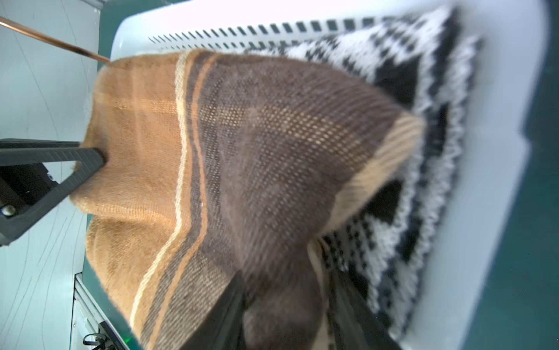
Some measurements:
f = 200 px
| the white perforated plastic basket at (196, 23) vertical alignment error from the gripper axis, hand camera | Up: 11.8cm. |
| sideways alignment to the white perforated plastic basket | Left: 7.4cm. |
| the white perforated plastic basket ahead of fingertips along the gripper's axis | 13.1cm. |
